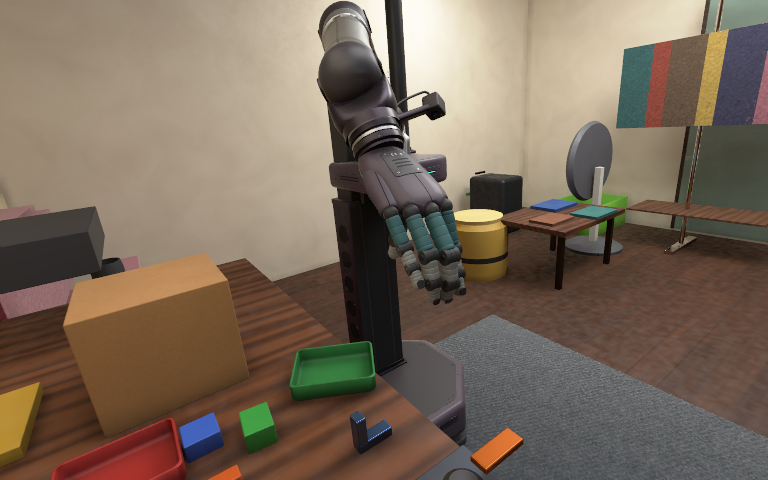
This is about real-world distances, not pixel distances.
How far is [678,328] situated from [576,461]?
1190 millimetres

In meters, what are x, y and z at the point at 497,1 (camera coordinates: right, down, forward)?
(1.156, -2.429, 3.815)

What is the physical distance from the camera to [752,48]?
2.45 metres

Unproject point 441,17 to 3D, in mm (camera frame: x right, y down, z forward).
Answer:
(532, -2057, 3462)

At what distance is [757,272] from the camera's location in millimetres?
2523

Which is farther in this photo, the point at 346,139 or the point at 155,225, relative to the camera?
the point at 155,225

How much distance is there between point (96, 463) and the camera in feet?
1.55

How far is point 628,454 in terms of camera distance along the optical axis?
127.9cm

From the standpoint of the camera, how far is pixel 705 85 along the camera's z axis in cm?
268.1

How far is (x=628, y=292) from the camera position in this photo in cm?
240.1

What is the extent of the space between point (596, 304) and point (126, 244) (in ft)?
9.81

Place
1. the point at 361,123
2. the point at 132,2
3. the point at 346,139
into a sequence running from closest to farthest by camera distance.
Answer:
1. the point at 361,123
2. the point at 346,139
3. the point at 132,2

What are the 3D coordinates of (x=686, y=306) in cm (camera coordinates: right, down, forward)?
(176.6, 38.8, 218.6)

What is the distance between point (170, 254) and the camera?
8.461 ft

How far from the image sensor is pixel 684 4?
9.949 ft

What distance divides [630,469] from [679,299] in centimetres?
148.4

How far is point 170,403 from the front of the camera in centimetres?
56.2

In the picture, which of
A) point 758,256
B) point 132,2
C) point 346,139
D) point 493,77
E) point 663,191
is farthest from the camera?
point 493,77

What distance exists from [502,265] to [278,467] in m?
2.49

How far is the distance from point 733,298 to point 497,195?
184.9 cm

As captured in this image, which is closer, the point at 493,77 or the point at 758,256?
the point at 758,256

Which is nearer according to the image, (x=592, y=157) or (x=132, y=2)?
(x=132, y=2)

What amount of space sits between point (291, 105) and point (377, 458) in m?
2.80
